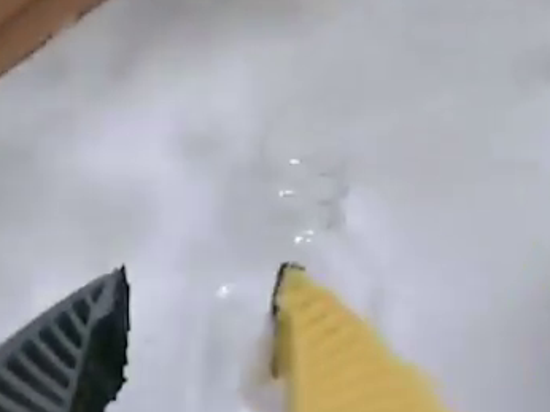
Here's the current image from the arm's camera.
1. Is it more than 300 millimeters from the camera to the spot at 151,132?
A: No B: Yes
A
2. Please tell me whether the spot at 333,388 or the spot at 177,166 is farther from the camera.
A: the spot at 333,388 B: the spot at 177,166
B
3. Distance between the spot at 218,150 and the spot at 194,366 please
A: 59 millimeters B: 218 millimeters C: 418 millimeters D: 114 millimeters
A
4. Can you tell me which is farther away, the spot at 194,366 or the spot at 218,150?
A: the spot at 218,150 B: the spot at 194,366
B
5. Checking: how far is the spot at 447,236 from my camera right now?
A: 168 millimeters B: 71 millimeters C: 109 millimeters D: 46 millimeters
A
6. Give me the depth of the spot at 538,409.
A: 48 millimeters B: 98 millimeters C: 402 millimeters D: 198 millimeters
D
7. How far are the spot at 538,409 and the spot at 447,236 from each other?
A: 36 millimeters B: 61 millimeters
B
